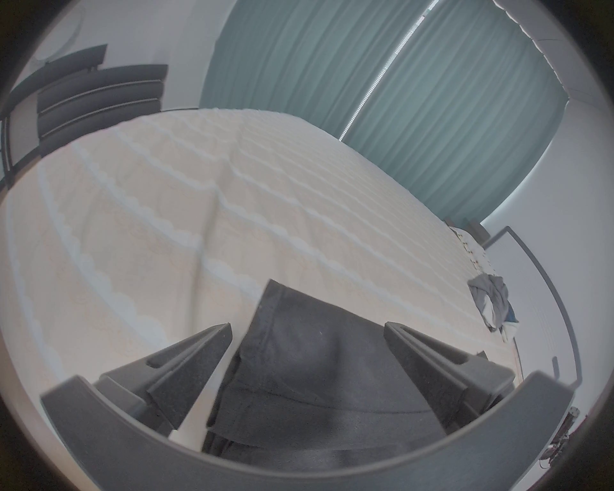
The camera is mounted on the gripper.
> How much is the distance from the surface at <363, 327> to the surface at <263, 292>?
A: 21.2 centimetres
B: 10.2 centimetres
B
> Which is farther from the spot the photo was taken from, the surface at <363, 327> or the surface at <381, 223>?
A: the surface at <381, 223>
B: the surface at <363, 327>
A
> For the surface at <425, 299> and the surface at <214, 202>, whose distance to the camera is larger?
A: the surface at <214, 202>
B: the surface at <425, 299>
B
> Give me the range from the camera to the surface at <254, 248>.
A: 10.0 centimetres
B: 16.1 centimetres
B
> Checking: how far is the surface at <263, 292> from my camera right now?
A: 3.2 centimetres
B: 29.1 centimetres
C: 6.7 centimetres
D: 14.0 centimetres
D
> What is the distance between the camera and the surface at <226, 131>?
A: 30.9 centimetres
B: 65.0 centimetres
A
